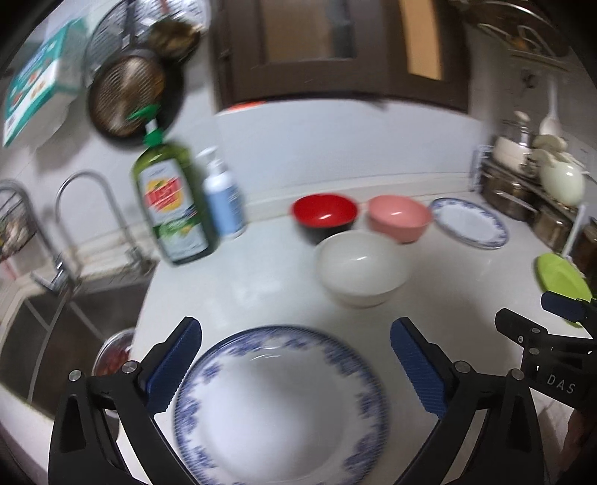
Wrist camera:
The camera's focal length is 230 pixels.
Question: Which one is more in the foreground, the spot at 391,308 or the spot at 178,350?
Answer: the spot at 178,350

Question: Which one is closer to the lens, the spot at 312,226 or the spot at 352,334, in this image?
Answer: the spot at 352,334

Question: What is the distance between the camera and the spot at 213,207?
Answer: 38.7 cm

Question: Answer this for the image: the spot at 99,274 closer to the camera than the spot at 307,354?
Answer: no

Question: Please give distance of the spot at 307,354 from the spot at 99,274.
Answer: 51.9 cm

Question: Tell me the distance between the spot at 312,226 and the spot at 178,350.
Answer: 28.0 cm

